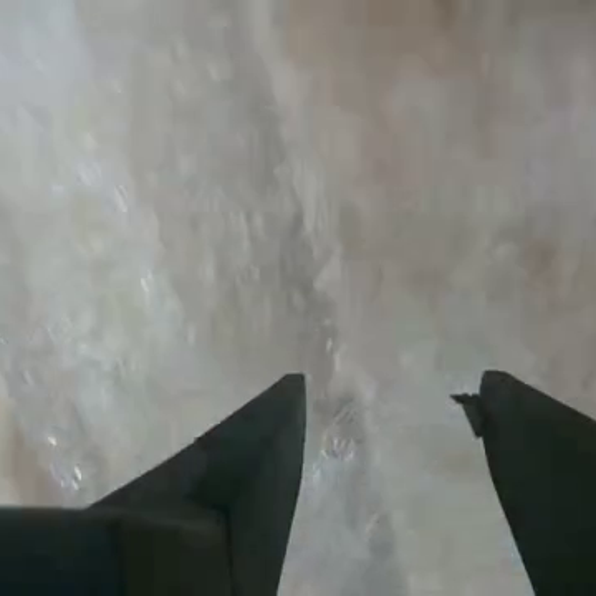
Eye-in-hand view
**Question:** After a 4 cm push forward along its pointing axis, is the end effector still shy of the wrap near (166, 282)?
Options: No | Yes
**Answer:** Yes

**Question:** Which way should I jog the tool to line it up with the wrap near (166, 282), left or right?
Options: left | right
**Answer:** left

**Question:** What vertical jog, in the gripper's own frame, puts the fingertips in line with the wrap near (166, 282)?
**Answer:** Up by 0.6 cm.

